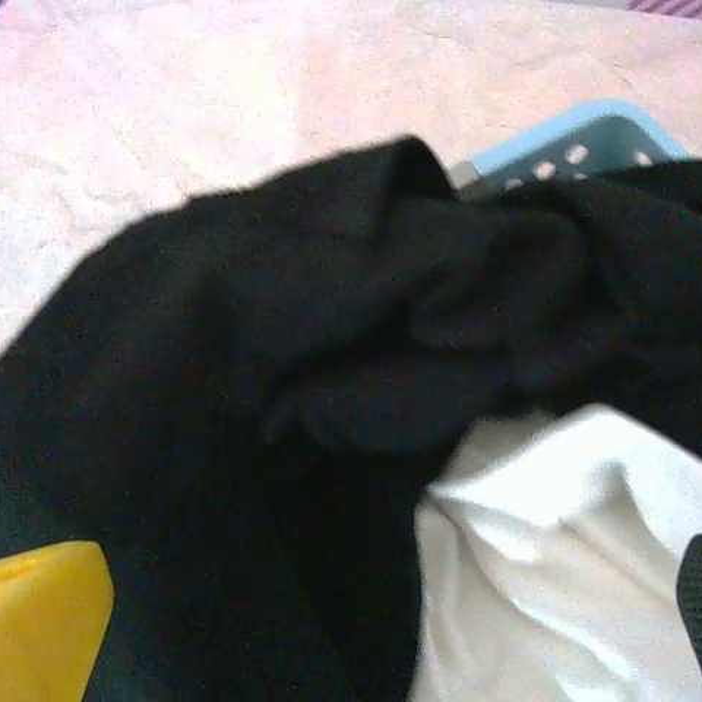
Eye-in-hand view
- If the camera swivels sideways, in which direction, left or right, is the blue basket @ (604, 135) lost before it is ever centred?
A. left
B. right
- A
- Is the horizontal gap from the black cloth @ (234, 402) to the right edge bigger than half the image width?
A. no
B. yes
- B
